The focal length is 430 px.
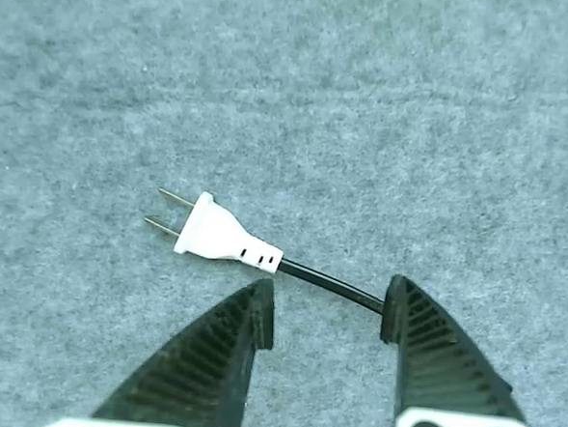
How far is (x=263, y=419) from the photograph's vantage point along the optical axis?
19.5cm

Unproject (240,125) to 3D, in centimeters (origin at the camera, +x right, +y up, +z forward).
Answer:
(-1.6, 3.4, 16.6)

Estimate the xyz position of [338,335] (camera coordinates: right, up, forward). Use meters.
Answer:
(0.023, -0.053, 0.188)

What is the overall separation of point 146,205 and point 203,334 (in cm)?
8.3

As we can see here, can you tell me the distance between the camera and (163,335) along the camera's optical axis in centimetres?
18.3

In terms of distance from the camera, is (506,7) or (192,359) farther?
(506,7)

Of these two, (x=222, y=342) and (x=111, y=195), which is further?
(x=111, y=195)

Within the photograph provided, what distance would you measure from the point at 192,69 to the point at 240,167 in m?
0.040

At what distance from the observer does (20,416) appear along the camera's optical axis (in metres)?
0.186

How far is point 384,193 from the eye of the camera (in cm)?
17.6

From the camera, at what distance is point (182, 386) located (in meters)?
0.086

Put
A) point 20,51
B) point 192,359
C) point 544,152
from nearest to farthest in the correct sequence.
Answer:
point 192,359, point 20,51, point 544,152

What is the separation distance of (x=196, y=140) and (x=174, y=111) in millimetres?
13

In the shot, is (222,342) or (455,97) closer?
(222,342)

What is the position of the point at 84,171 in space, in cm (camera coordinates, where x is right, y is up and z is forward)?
(-7.4, 1.6, 16.6)

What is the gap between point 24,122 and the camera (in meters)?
0.161

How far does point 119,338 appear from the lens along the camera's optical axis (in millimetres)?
182

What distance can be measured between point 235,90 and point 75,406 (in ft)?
0.479

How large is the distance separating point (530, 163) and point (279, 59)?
0.367 feet

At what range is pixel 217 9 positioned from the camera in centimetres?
15.7

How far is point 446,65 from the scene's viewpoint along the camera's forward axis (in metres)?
0.167

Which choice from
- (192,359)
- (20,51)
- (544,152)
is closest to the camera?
(192,359)

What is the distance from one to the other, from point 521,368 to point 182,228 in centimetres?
16.5
